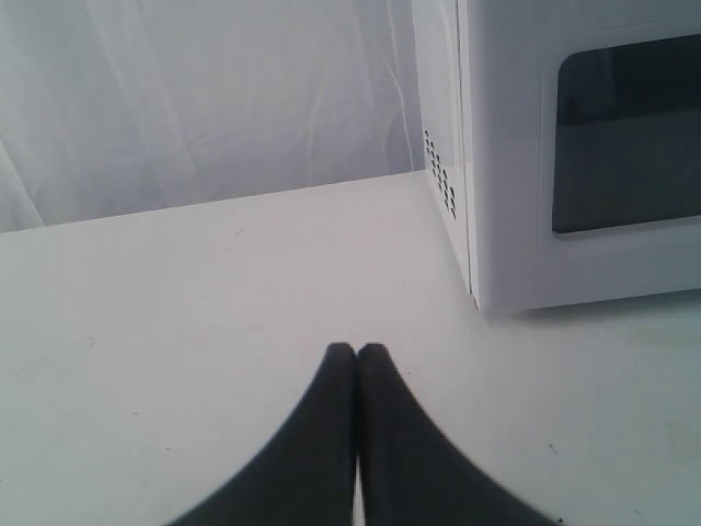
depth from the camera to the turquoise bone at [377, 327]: turquoise bone not visible
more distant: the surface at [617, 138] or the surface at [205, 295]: the surface at [205, 295]
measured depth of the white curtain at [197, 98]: 0.617 meters
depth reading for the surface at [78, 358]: 0.441 meters
